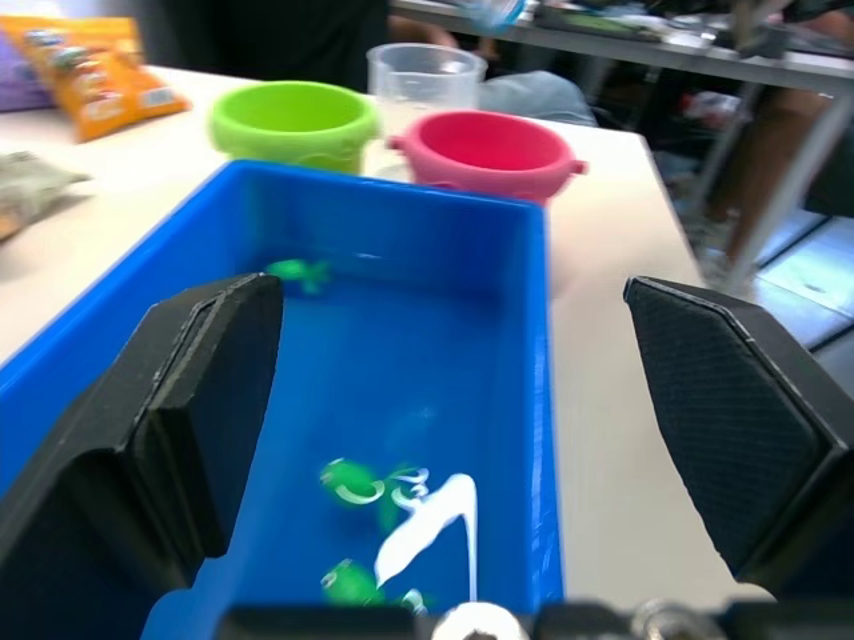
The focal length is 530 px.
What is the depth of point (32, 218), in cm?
39.7
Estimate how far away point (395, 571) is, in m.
0.195
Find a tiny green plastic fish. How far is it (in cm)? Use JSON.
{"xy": [310, 274], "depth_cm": 33.5}
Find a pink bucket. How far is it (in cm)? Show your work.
Position in the image: (517, 150)
Edge pixels: (392, 137), (585, 170)
Size in pixels = √((585 - 392)² + (170 - 137)²) = 196 px
Actual size ≈ 13.6 cm
Distance = focal length × actual size / size in pixels = 530 × 13.6 / 196 = 36.8 cm
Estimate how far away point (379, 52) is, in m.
0.462
